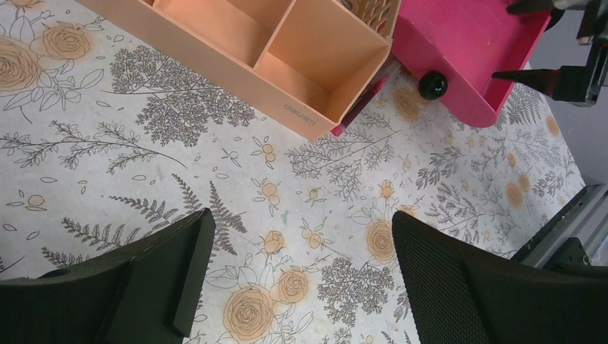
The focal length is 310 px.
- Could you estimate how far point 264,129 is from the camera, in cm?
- 27.6 cm
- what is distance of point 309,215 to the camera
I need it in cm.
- 27.7 cm
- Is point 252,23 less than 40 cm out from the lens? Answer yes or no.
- Yes
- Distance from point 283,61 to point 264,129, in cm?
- 7.5 cm
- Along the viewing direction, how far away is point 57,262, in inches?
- 7.4 in
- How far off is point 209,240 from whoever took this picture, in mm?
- 142 mm
